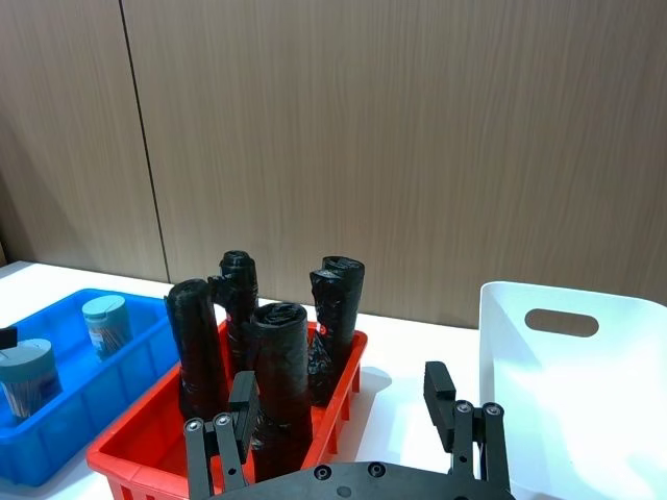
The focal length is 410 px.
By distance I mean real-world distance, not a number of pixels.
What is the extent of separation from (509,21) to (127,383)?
0.597 meters

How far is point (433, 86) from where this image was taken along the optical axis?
515mm

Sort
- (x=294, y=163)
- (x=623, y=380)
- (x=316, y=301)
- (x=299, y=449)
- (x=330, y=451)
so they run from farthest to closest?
(x=294, y=163), (x=623, y=380), (x=316, y=301), (x=330, y=451), (x=299, y=449)

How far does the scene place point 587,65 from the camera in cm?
45.9

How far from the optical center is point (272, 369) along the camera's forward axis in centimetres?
33.2

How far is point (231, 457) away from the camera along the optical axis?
0.407 ft

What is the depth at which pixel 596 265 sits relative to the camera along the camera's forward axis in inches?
20.94

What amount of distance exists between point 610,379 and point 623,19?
1.322 ft

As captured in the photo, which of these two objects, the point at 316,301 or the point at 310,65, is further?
the point at 310,65

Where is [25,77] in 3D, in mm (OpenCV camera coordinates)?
(-523, -296, 694)

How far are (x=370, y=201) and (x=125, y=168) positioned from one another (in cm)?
43.1

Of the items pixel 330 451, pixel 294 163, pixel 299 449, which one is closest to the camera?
pixel 299 449

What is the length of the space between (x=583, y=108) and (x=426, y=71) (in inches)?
7.39

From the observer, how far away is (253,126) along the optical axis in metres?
0.607

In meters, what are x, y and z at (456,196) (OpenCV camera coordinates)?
(0.169, -0.073, 0.555)

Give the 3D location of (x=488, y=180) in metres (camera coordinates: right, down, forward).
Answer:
(0.204, -0.091, 0.535)

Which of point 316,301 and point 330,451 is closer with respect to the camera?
point 330,451

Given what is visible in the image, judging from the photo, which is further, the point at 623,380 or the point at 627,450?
the point at 623,380

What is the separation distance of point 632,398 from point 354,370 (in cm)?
32.3

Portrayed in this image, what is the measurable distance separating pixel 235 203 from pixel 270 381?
0.390 meters

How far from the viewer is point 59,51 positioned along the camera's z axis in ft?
2.154

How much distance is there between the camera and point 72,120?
698mm

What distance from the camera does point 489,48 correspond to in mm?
482
